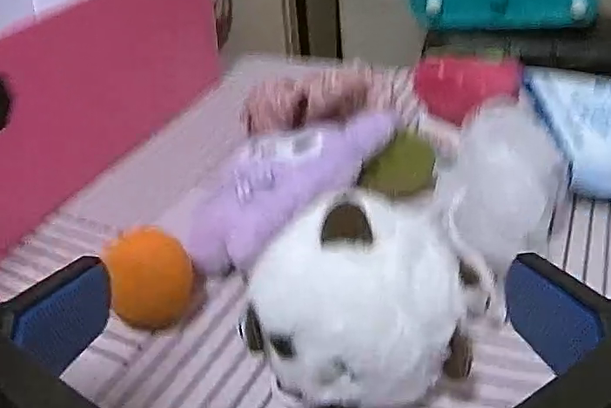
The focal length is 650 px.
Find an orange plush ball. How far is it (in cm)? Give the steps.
Location: (150, 269)
Endpoints: (140, 228), (161, 329)
Size in the image = √((161 − 140)² + (329 − 228)²) = 103 px
Actual size ≈ 4.3 cm
Distance = focal length × actual size ÷ size in the image = 650 × 4.3 ÷ 103 = 27.1 cm
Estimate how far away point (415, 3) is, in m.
0.976
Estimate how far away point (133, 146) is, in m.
0.404
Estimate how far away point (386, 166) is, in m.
0.322
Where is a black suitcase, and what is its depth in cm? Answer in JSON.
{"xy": [609, 50], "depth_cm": 86.7}
